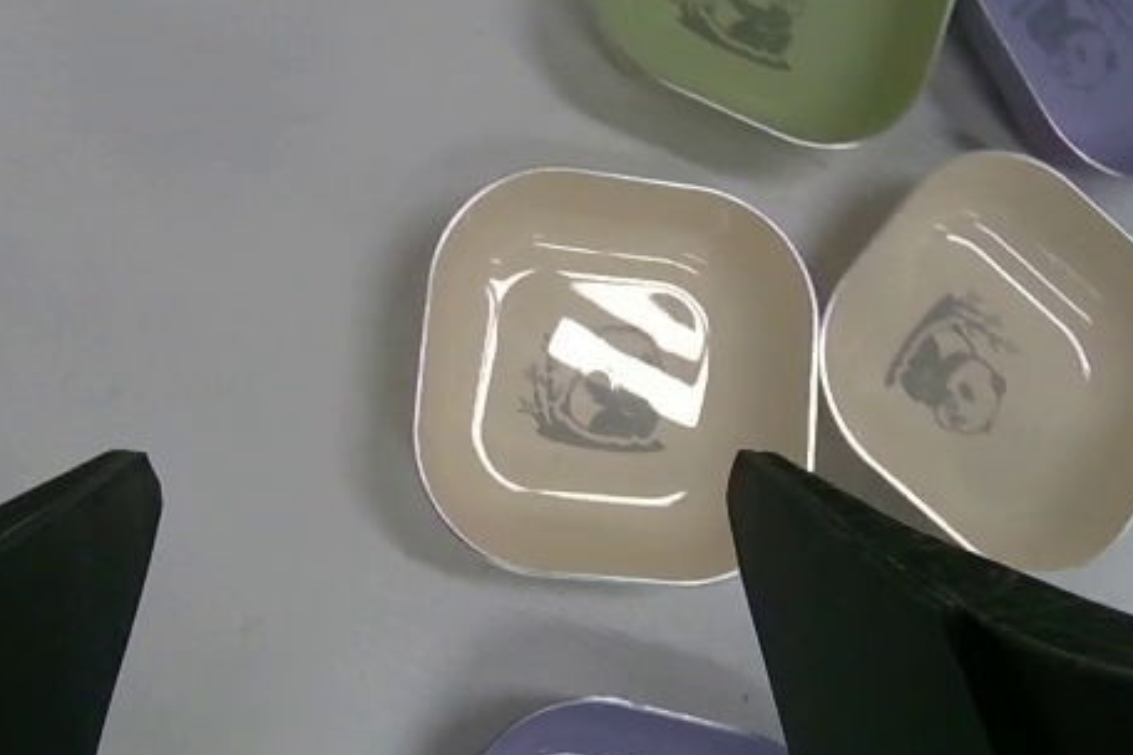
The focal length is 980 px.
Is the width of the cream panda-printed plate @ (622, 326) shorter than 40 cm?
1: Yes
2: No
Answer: 1
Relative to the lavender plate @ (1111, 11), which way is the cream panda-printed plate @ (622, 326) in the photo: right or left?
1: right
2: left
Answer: 2
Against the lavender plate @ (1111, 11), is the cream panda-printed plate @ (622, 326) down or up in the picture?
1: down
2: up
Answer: 1
